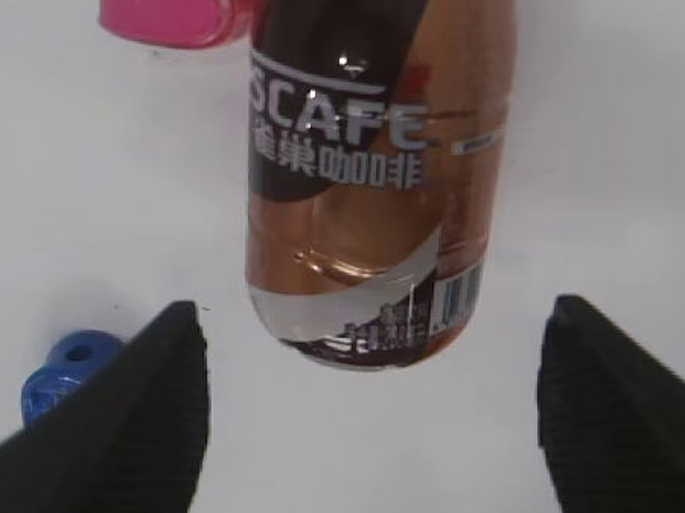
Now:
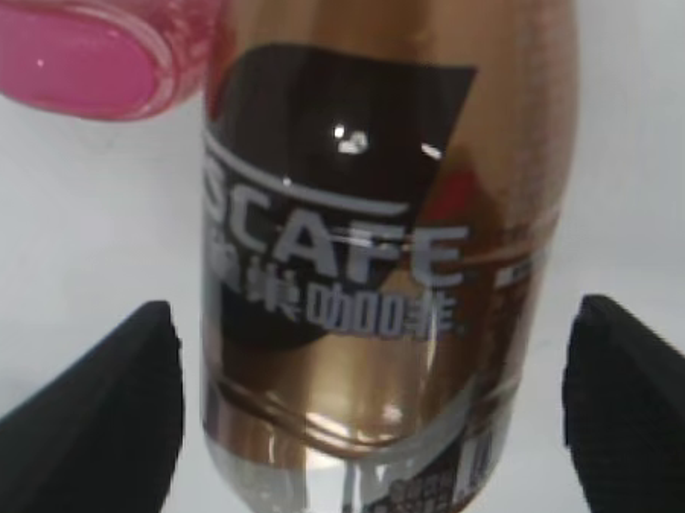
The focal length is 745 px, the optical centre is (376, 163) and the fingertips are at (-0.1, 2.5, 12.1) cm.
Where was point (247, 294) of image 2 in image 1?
[279, 160]
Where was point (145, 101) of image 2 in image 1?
[210, 32]
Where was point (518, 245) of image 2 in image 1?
[467, 125]
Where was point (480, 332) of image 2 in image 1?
[443, 190]
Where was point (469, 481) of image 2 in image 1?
[442, 318]
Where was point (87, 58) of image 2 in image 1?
[171, 1]
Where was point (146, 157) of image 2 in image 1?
[210, 88]
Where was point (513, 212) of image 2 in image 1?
[461, 99]
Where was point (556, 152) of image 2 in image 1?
[495, 60]
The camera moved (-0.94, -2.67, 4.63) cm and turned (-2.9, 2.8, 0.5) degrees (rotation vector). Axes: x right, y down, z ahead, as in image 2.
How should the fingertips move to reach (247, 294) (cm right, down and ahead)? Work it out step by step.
Match in image 1: (279, 160)
Lens distortion: small
With the camera's turn undone = (279, 160) rotated by (2.9, -2.8, -0.5) degrees = (241, 123)
Parallax in y = 123 - 294 = -171 px
Pixels from centre = 123 - 163 = -40 px
Depth = (focal length * move down - pixels from centre * move ahead) / parallax = (745 * (-2.67) - (-40) * 4.63) / (-171) = (-1989.15 - (-185.2)) / (-171) = -1803.95 / (-171) = 10.5 cm
Right of the camera = (x - centre x) * depth / focal length = (247 - 376) * 10.5 / 745 = -1.8 cm
Down from the camera = (y - centre y) * depth / focal length = (294 - 163) * 10.5 / 745 = 1.8 cm
From the fingertips = (right, down, depth) - fingertips = (-1.8, 1.8, 10.5) - (-0.1, 2.5, 12.1) = (-1.7, -0.7, -1.6) cm
Between the fingers? maybe
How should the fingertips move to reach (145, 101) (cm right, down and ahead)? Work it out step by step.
Match in image 1: (210, 32)
Lens distortion: small
With the camera's turn undone = (210, 32) rotated by (2.9, -2.8, -0.5) degrees = (168, -7)
Parallax in y = -7 - 101 = -108 px
Pixels from centre = -7 - 163 = -170 px
Depth = (focal length * move down - pixels from centre * move ahead) / parallax = (745 * (-2.67) - (-170) * 4.63) / (-108) = (-1989.15 - (-787.1)) / (-108) = -1202.05 / (-108) = 11.1 cm
Right of the camera = (x - centre x) * depth / focal length = (145 - 376) * 11.1 / 745 = -3.4 cm
Down from the camera = (y - centre y) * depth / focal length = (101 - 163) * 11.1 / 745 = -0.9 cm
From the fingertips = (right, down, depth) - fingertips = (-3.4, -0.9, 11.1) - (-0.1, 2.5, 12.1) = (-3.3, -3.4, -1.0) cm
Between the fingers? no
